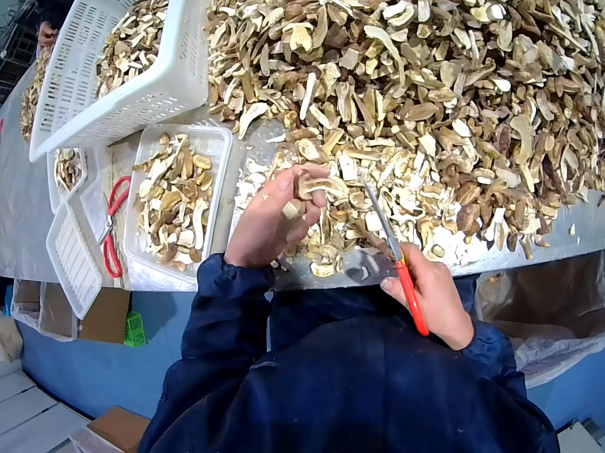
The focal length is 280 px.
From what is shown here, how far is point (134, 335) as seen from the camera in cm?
136.7

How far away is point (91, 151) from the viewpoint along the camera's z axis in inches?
20.40

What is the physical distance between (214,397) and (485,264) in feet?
1.363

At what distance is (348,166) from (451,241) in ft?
0.628

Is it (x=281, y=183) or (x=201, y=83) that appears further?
(x=201, y=83)

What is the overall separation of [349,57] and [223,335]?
1.272ft

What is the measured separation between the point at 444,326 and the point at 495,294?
35.67 inches

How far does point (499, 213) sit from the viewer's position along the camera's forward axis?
340 millimetres

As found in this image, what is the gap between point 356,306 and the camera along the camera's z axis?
1.398ft

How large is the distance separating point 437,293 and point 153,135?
52.6cm

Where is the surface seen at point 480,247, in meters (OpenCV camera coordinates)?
(0.274, 0.031, 0.364)

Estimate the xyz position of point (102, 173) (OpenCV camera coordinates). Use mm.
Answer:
(-466, -128, 513)

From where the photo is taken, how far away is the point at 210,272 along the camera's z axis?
11.83 inches

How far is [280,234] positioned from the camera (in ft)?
1.037

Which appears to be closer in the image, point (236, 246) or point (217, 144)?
point (236, 246)

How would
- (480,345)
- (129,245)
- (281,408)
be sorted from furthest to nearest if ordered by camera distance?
1. (129,245)
2. (480,345)
3. (281,408)

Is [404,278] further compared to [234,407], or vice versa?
[404,278]

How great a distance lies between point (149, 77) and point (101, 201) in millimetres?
392

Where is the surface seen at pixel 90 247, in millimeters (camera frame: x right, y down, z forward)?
(-514, 46, 527)

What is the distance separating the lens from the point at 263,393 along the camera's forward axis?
0.217 metres

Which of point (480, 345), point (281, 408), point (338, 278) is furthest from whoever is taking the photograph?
point (338, 278)

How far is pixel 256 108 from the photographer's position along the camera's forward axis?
0.410 metres

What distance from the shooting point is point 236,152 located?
439mm
